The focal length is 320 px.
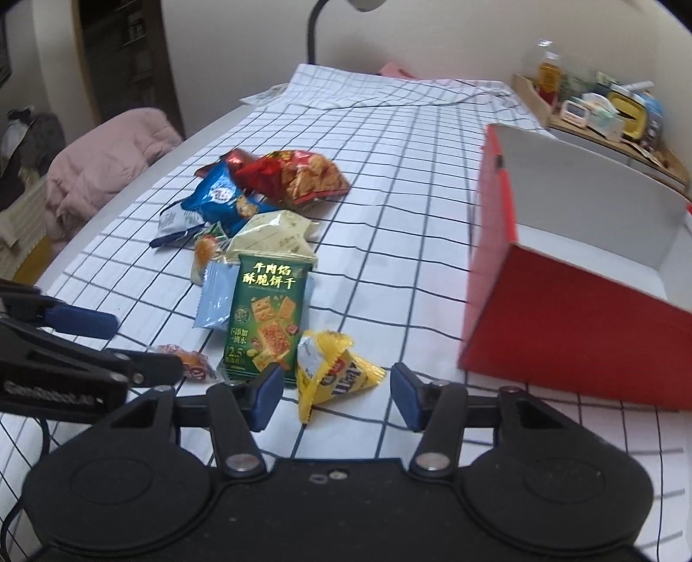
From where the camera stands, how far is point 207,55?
2.957ft

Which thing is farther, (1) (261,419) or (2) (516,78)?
(2) (516,78)

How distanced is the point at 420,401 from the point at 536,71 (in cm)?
104.1

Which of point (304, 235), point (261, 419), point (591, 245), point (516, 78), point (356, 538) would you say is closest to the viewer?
point (356, 538)

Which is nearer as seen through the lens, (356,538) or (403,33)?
(356,538)

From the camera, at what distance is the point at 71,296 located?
0.889 feet

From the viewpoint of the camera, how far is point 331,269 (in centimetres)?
28.2

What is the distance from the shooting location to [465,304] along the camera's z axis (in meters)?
0.248

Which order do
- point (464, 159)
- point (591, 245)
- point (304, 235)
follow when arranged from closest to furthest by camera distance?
1. point (304, 235)
2. point (591, 245)
3. point (464, 159)

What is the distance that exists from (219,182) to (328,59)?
92.2cm

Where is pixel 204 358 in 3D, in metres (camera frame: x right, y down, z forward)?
(-0.095, 0.045, 0.209)

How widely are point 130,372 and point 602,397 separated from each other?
11.89 inches

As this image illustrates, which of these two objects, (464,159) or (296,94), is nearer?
(464,159)

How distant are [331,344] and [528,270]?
0.363ft

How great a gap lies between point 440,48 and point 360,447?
3.667 feet

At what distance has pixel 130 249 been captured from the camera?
318mm

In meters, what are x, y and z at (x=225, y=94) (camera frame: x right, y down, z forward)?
(-0.448, -0.780, 1.022)

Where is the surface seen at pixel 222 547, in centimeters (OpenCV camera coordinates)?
(-1.8, 3.8, 3.5)

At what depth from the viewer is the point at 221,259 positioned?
25.1 centimetres

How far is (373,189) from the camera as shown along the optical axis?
0.376 m

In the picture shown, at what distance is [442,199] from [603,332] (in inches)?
10.44

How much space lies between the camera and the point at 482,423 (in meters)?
0.085

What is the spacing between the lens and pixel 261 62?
0.914 m
